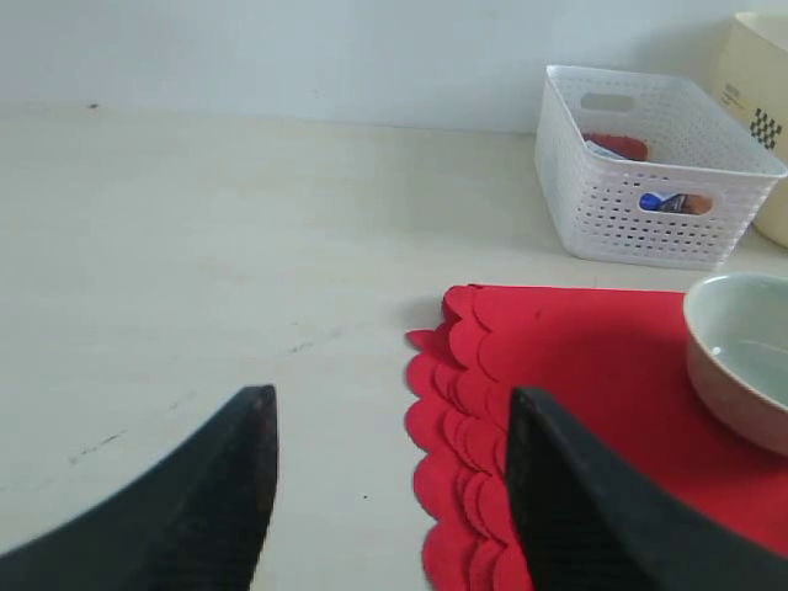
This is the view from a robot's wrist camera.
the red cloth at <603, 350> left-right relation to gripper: Right.
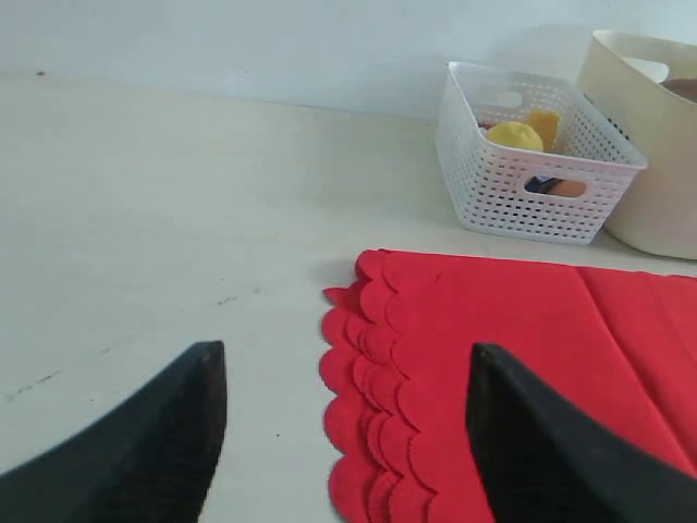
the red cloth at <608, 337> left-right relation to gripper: Right.
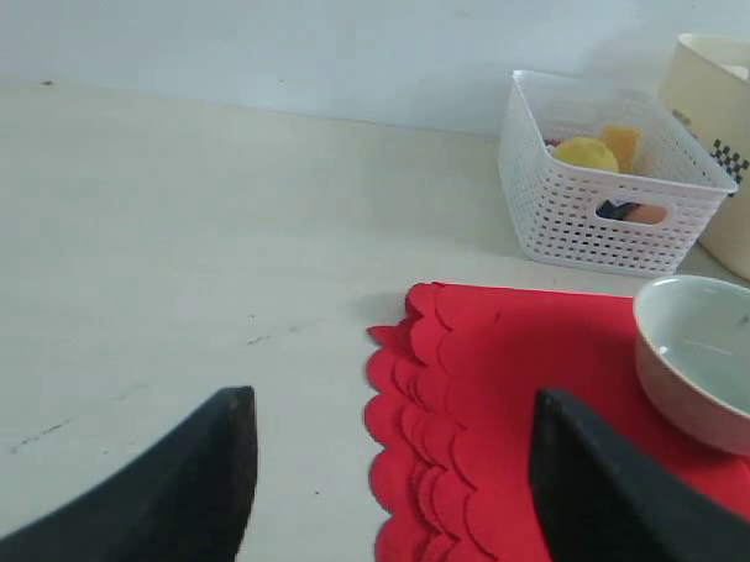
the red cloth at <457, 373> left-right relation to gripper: Right.
